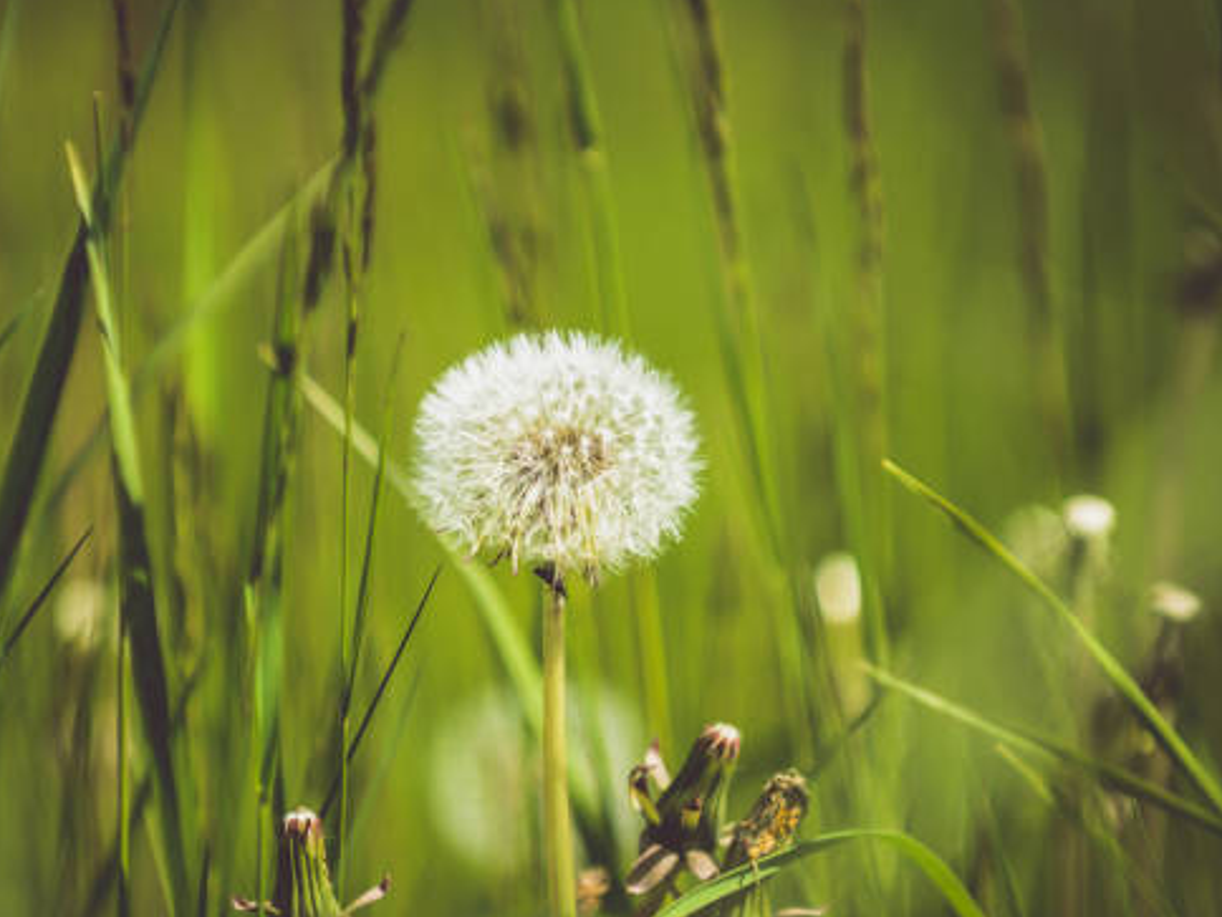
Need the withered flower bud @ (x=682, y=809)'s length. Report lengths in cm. Approx. 2.9 cm.
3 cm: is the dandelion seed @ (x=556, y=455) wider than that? Yes.
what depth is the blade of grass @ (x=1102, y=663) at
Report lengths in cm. Approx. 20.2 cm.
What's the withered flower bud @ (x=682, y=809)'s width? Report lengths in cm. Approx. 1.5 cm.
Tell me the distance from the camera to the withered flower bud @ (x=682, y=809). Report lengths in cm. Approx. 20.2 cm.
